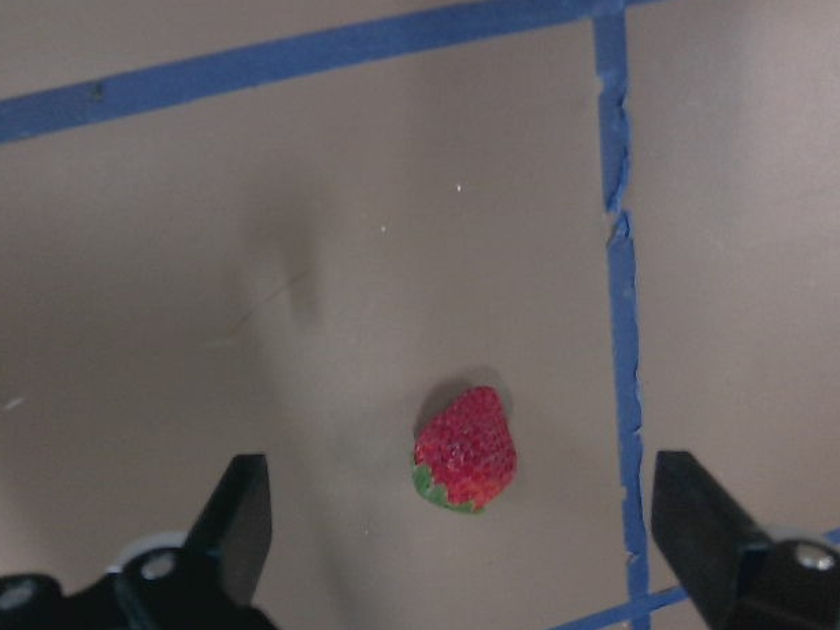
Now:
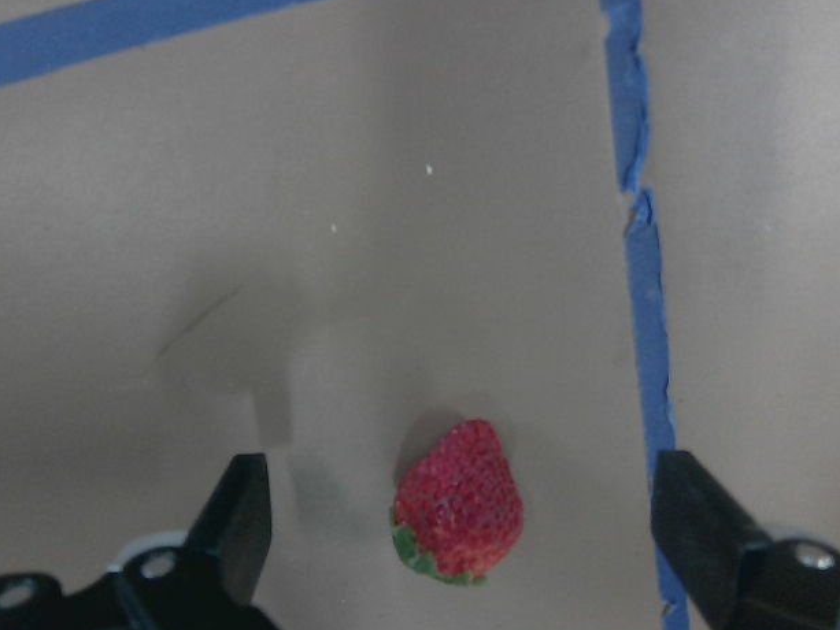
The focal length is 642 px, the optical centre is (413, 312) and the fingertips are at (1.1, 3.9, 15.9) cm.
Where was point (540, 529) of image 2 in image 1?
[529, 479]
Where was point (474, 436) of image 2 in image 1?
[481, 398]
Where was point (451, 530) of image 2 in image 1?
[460, 467]
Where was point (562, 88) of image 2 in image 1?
[563, 131]
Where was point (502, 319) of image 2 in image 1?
[507, 307]
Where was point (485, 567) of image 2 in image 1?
[485, 500]
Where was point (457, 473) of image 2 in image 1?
[467, 425]
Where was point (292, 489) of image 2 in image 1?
[334, 435]
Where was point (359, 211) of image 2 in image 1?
[404, 217]
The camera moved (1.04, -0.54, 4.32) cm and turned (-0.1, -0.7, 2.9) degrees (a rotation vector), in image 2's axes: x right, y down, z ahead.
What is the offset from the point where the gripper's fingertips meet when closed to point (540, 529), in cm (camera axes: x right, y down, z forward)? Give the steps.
Match in image 1: (529, 479)
Lens distortion: small
Without the rotation = (529, 479) rotated by (0.1, 0.7, -2.9) degrees = (545, 472)
Parallax in y = 472 - 529 = -57 px
Pixels from centre = 472 - 312 = 160 px
Depth = (focal length * move down - pixels from centre * move ahead) / parallax = (642 * (-0.54) - 160 * 4.32) / (-57) = (-346.68 - 691.2) / (-57) = -1037.88 / (-57) = 18.2 cm
Right of the camera = (x - centre x) * depth / focal length = (540 - 413) * 18.2 / 642 = 3.6 cm
Down from the camera = (y - centre y) * depth / focal length = (529 - 312) * 18.2 / 642 = 6.2 cm
Offset = (right, down, depth) - fingertips = (3.6, 6.2, 18.2) - (1.1, 3.9, 15.9) = (2.5, 2.3, 2.3) cm
If I closed now, would that point be between the fingertips? no
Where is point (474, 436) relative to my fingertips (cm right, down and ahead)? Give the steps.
Match in image 1: (481, 398)
Lens distortion: small
Without the rotation = (481, 398) rotated by (0.1, 0.7, -2.9) degrees = (493, 393)
Parallax in y = 393 - 436 = -43 px
Pixels from centre = 393 - 312 = 81 px
Depth = (focal length * move down - pixels from centre * move ahead) / parallax = (642 * (-0.54) - 81 * 4.32) / (-43) = (-346.68 - 349.92) / (-43) = -696.6 / (-43) = 16.2 cm
Right of the camera = (x - centre x) * depth / focal length = (474 - 413) * 16.2 / 642 = 1.5 cm
Down from the camera = (y - centre y) * depth / focal length = (436 - 312) * 16.2 / 642 = 3.1 cm
Offset = (right, down, depth) - fingertips = (1.5, 3.1, 16.2) - (1.1, 3.9, 15.9) = (0.4, -0.8, 0.3) cm
If I closed now, would that point be between the fingertips? yes
